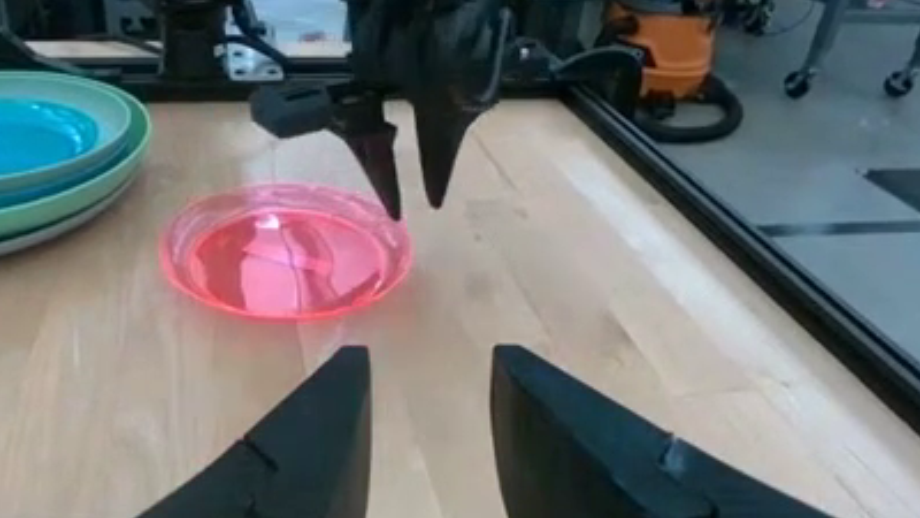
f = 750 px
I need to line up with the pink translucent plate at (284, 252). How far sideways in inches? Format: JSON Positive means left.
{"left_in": 2.2}
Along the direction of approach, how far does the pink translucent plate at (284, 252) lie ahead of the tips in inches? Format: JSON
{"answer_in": 13.9}
